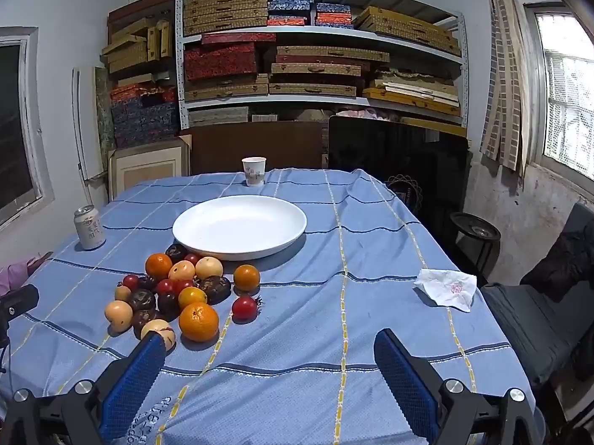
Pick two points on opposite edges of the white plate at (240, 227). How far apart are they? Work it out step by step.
Actual size ≈ 25.0 cm
Edges: (172, 227), (305, 227)
Size in pixels = 305 − 172 = 133 px
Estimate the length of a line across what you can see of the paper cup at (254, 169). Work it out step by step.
Actual size ≈ 9.1 cm
Edges: (254, 156), (254, 186)
Size in pixels = 186 − 156 = 30 px
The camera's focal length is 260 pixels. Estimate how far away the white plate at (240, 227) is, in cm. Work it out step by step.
Depth = focal length × actual size / size in pixels = 260 × 25.0 / 133 = 48.9 cm
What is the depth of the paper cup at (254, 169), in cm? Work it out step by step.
Depth = focal length × actual size / size in pixels = 260 × 9.1 / 30 = 78.9 cm
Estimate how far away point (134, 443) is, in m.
0.17
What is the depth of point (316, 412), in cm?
20.3
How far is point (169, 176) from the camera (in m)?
1.52
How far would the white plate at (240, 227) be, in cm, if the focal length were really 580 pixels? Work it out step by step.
Depth = focal length × actual size / size in pixels = 580 × 25.0 / 133 = 109.0 cm
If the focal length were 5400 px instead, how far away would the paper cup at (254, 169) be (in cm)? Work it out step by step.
Depth = focal length × actual size / size in pixels = 5400 × 9.1 / 30 = 1638.0 cm
